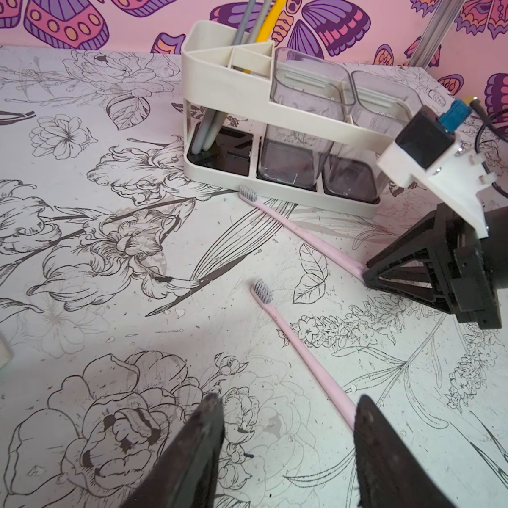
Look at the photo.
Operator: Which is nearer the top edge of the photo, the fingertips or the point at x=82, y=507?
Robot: The fingertips are closer to the top edge than the point at x=82, y=507.
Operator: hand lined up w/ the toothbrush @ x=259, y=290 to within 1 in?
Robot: no
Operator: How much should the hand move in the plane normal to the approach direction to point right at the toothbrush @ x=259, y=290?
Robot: You'd move 2.5 cm to the left and 4.5 cm down.
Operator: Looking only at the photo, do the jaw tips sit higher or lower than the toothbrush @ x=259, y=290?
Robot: In the photo, the jaw tips appear lower than the toothbrush @ x=259, y=290.
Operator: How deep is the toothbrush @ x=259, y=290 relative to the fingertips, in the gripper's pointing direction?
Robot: The toothbrush @ x=259, y=290 is 13.1 cm ahead.
